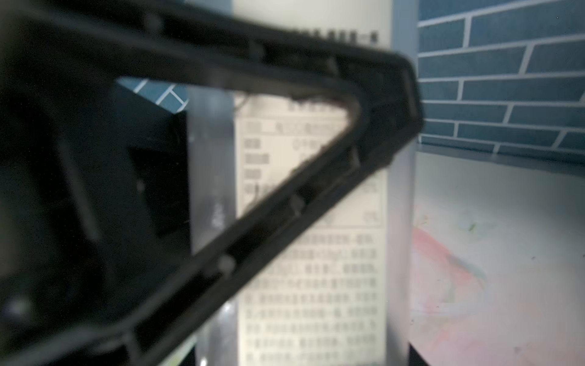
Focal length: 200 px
Please tell me whether the spot at 449,305 or the spot at 444,192 is farther from the camera.

spot at 444,192

the depth at the spot at 438,110, in inches?

14.5

Tell me if the spot at 468,191 is beyond 10 inches from the camera. (Y/N)

Y

